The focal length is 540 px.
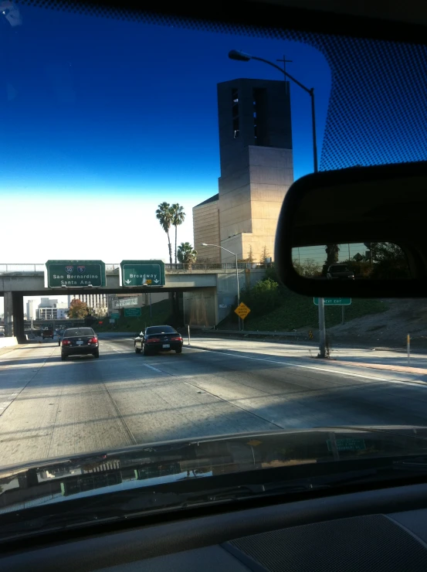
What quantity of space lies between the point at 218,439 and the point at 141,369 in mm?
15307

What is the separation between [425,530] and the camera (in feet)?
8.79

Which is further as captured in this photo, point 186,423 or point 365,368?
point 365,368

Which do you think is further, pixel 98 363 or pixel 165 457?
pixel 98 363

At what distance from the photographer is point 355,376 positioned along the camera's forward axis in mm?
15328

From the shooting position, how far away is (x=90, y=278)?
51.1 meters

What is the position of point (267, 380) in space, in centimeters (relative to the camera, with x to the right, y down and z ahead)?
(146, 255, 1462)

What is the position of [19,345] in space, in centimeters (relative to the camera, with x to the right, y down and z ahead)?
(-2048, 624, 5728)

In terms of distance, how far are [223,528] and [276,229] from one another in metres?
1.59

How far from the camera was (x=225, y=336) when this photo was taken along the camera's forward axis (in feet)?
166

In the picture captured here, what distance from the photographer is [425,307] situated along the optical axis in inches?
1452

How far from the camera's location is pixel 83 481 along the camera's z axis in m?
3.39

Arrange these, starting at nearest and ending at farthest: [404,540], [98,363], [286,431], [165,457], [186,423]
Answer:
[404,540], [165,457], [286,431], [186,423], [98,363]

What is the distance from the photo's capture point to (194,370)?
18.2 meters

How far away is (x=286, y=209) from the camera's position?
309 cm

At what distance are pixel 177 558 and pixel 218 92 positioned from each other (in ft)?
28.9

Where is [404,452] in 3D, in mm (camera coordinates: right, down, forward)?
(1355, 1182, 3850)

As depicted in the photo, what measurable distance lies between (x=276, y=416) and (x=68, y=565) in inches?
291

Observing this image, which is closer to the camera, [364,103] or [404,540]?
[404,540]

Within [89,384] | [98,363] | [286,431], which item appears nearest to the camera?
[286,431]

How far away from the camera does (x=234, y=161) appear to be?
71.8 ft

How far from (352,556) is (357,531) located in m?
0.25

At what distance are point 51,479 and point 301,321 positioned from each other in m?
45.2
